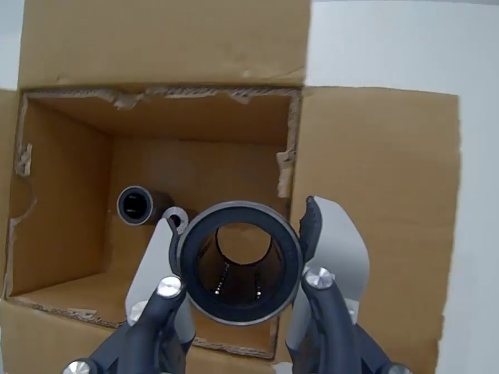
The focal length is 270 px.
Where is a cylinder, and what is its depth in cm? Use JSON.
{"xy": [140, 205], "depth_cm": 36.4}
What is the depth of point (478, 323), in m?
0.324
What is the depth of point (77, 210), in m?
0.365
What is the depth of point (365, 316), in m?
0.207
